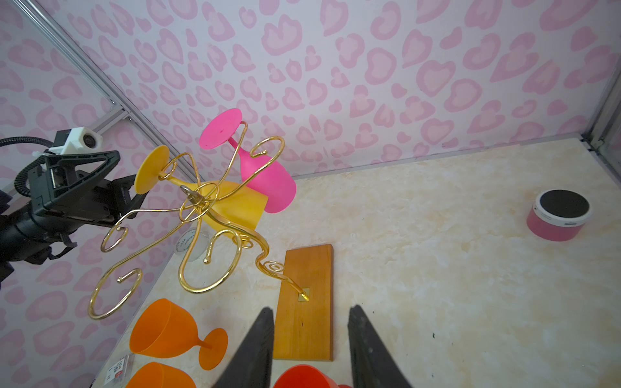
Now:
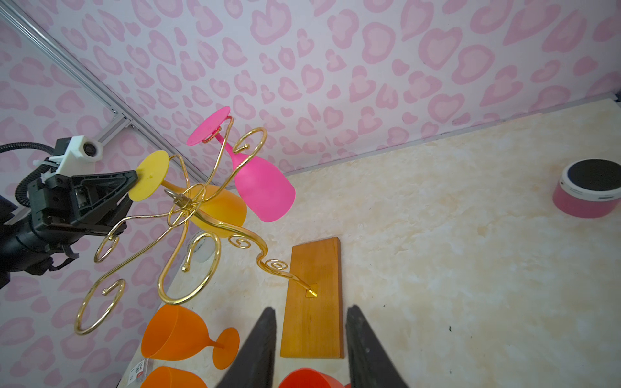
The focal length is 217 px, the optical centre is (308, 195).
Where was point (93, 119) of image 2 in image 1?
[90, 108]
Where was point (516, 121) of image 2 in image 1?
[497, 149]
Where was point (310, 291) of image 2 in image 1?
[302, 295]
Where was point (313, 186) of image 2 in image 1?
[308, 194]
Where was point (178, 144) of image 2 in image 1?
[174, 141]
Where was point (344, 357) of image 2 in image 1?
[336, 359]
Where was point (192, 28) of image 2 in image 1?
[205, 31]
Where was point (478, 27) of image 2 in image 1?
[469, 64]
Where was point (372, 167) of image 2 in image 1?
[366, 180]
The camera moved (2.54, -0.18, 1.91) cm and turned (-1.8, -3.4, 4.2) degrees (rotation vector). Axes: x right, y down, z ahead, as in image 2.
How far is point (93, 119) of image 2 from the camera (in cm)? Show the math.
In image 1: (90, 108)
Lens distortion: small
With the camera's turn undone = (90, 108) rotated by (1.8, 3.4, -4.2) degrees = (107, 120)
Shift in x = 107 − 93 = 14 px
Pixels from centre = 107 − 308 = -201 px
Depth = (focal length × move right − pixels from centre × move ahead) / shift = (217 × 2.54 − (-201) × 1.91) / 14 = (551.18 − (-383.91)) / 14 = 935.09 / 14 = 66.8 cm
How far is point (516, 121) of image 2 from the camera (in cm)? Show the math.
In image 1: (497, 149)
Lens distortion: small
With the camera's turn undone = (497, 149) rotated by (1.8, 3.4, -4.2) degrees = (518, 124)
Shift in y = 124 − 121 = 3 px, too small to triangulate
Depth ≈ 46.7 cm
